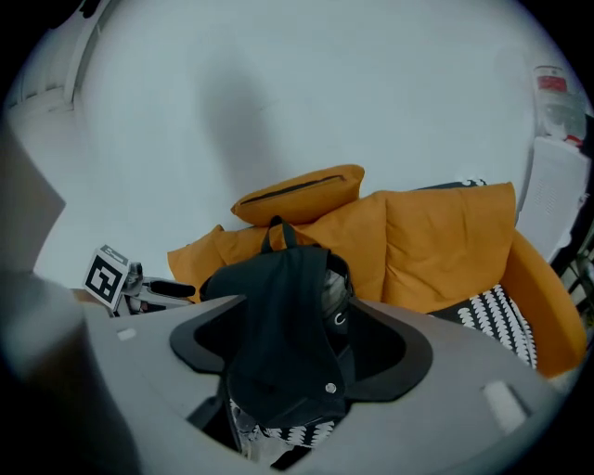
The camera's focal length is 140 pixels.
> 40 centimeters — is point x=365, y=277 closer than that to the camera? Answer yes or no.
Yes.
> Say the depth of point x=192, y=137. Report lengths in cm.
38.6 centimeters.
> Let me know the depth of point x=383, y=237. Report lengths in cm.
28.8 centimeters.
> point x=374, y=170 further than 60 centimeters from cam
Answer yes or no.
No.
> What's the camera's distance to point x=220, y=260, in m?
0.454 meters.
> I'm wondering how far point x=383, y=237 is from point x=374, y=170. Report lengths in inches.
9.0 inches.
